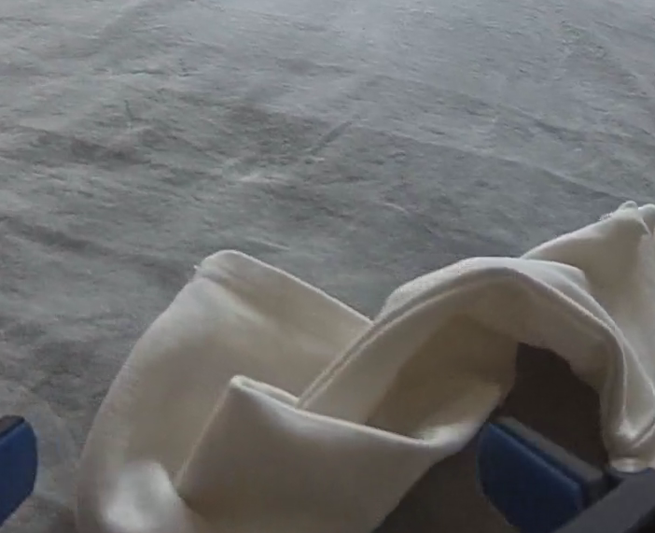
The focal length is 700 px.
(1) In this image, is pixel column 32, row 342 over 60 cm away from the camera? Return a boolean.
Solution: False
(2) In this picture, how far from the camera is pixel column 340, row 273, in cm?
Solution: Roughly 29.1 cm from the viewpoint.
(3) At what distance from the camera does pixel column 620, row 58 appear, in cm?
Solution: Roughly 47.0 cm from the viewpoint.
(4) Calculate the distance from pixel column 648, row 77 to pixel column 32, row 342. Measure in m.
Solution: Straight line: 0.436 m.
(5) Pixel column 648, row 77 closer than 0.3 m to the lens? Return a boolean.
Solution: False
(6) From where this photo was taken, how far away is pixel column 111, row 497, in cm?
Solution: Close to 18.2 cm.
